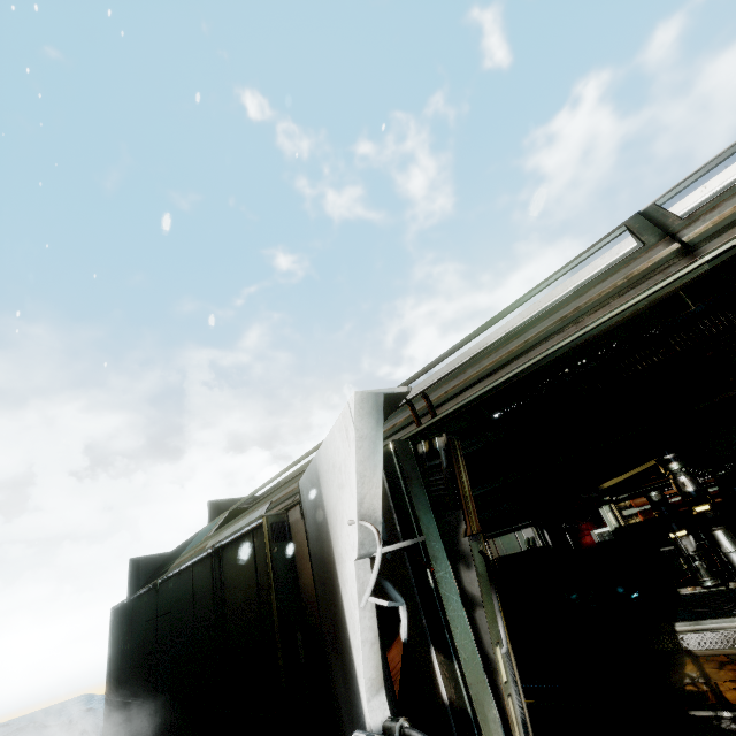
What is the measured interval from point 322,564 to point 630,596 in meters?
9.55

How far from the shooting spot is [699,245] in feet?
5.50

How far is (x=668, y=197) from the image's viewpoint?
94.2 inches

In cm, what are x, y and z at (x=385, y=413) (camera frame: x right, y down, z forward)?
(10, 25, 199)

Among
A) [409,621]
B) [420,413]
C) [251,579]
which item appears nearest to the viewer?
[409,621]

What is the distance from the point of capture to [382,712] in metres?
1.74

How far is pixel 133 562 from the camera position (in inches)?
329

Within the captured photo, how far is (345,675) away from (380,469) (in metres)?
1.22

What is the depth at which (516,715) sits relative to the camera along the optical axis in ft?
6.42

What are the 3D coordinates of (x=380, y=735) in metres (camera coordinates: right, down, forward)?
(0.05, 1.59, 1.59)

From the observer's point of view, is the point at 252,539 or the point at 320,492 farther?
the point at 252,539

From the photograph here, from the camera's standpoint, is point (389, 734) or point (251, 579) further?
point (251, 579)

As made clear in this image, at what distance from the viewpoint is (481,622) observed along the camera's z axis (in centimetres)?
209

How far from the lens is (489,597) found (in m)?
2.15

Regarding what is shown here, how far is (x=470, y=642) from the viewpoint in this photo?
202 cm

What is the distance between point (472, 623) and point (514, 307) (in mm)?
2296

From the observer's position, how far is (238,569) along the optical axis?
12.1 ft

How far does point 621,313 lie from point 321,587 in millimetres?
2322

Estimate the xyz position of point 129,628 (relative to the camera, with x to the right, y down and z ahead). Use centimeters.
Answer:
(-419, 457, 646)

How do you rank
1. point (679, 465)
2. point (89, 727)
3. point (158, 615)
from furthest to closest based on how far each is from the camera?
point (89, 727) → point (679, 465) → point (158, 615)

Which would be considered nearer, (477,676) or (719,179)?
(477,676)

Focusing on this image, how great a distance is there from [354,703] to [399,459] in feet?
4.18

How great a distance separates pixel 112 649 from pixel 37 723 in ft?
25.8
